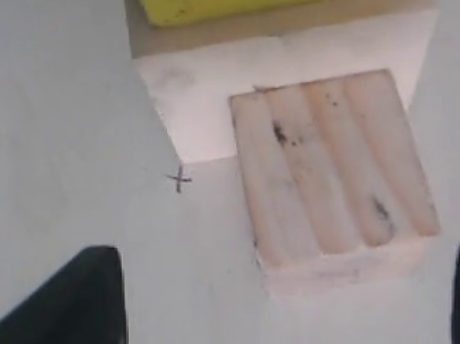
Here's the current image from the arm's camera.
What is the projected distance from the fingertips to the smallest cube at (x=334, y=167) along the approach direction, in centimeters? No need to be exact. 7 centimeters forward.
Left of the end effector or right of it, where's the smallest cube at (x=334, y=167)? Right, judging by the image.
